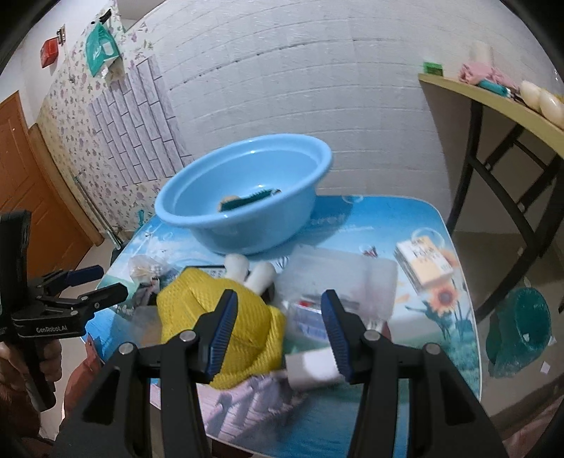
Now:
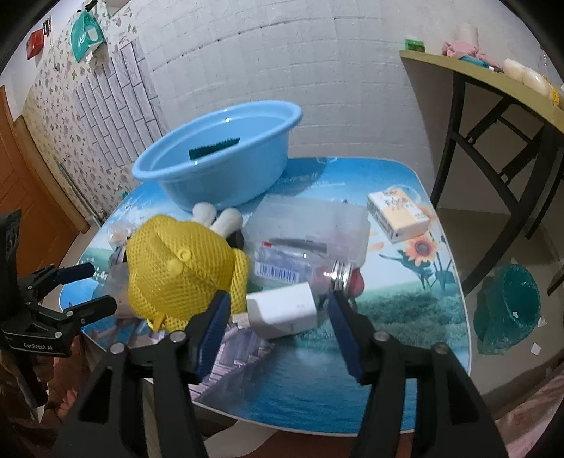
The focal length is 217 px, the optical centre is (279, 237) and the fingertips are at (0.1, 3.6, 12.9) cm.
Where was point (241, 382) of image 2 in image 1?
[275, 427]
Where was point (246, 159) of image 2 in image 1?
[278, 209]
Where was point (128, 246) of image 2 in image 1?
[159, 298]
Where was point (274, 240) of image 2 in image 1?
[309, 297]
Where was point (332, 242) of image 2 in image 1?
[365, 301]
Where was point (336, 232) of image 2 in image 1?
[368, 289]
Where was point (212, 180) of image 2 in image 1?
[242, 228]
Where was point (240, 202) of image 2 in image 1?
[270, 245]
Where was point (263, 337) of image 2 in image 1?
[296, 388]
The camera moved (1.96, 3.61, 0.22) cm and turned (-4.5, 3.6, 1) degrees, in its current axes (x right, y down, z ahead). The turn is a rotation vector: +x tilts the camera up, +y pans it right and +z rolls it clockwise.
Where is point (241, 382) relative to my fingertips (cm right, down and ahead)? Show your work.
Match in image 1: (275, 427)
Lens distortion: too large to triangulate
Estimated depth ≈ 13.6 cm
Right of the camera ≈ -2.9 cm
Down from the camera ≈ 11.0 cm
Offset = (right, down, depth) - fingertips = (-2.9, 11.0, 13.6) - (0.1, 3.6, 12.9) = (-3.0, 7.4, 0.7) cm
Between the fingers? no
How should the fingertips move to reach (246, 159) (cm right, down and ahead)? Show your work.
Match in image 1: (278, 209)
Lens distortion: too large to triangulate
Estimated depth ≈ 21.8 cm
Right of the camera ≈ -3.5 cm
Down from the camera ≈ -8.3 cm
Offset = (right, down, depth) - fingertips = (-3.5, -8.3, 21.8) - (0.1, 3.6, 12.9) = (-3.6, -11.9, 8.9) cm
Between the fingers? no
